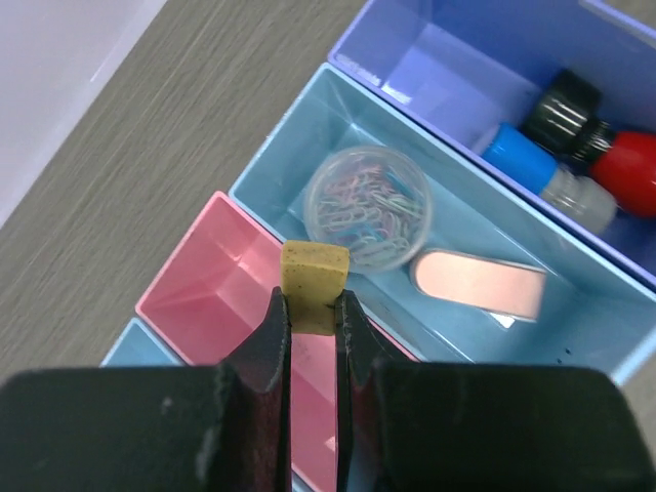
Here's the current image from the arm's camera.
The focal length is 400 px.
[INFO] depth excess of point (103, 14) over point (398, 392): 0.231m
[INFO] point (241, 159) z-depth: 0.262m
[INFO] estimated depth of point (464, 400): 0.033m
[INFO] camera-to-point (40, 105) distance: 0.275m
